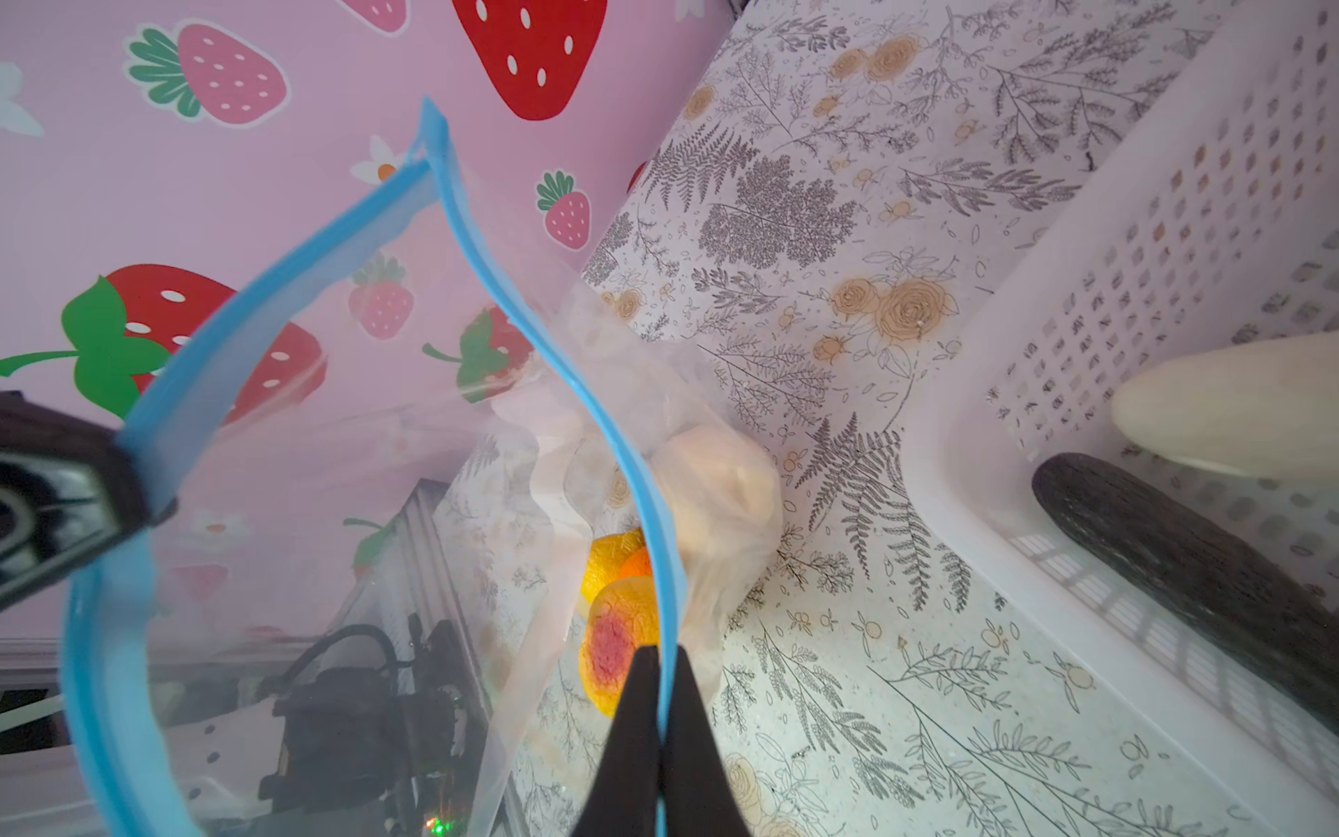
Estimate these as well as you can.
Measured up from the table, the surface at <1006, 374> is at 3.6 in.
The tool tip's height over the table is 8.7 in.
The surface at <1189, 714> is 4.0 in above the table.
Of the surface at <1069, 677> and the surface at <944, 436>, the surface at <1069, 677> is lower.
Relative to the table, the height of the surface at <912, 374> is 0.0 in.
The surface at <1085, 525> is 1.4 in above the table.
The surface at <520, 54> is 6.0 in above the table.
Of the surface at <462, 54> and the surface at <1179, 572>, the surface at <462, 54> is higher.
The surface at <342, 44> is 10.9 in above the table.
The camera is 12.0 in above the table.
